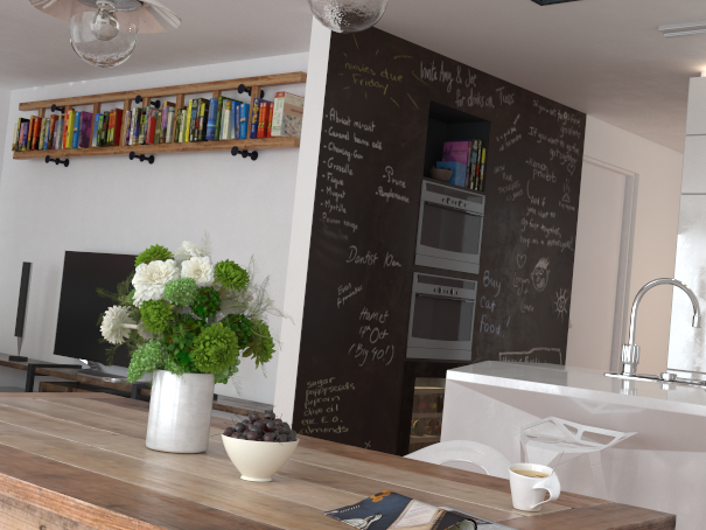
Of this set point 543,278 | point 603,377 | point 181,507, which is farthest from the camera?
point 543,278

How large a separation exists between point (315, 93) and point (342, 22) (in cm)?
312

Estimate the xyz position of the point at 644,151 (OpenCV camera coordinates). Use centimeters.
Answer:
(214, -83, 750)

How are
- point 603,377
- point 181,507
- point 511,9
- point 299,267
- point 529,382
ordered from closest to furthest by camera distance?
point 181,507
point 529,382
point 603,377
point 511,9
point 299,267

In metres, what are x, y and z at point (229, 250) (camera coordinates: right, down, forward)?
(-0.74, -0.09, 6.23)

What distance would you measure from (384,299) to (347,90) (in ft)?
3.61

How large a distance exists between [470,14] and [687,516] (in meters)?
2.61

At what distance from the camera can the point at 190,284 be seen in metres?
2.13

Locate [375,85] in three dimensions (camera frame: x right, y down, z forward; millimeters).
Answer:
(115, -919, 5295)

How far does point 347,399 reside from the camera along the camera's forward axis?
524 cm

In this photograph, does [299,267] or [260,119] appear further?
[260,119]

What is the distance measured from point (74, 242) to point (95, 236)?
25 cm

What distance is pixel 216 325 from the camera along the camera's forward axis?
91.1 inches

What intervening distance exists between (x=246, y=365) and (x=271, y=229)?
0.80 metres

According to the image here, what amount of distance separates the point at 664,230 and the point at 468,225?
253 centimetres

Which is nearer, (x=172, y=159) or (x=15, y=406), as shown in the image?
(x=15, y=406)

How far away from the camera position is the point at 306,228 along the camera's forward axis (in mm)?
5035

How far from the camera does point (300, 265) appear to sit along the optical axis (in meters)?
5.04

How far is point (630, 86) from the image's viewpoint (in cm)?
598

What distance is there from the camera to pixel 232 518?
5.19ft

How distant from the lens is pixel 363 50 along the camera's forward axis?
5221 mm

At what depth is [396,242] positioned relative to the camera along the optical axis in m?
5.47

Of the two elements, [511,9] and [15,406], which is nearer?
[15,406]
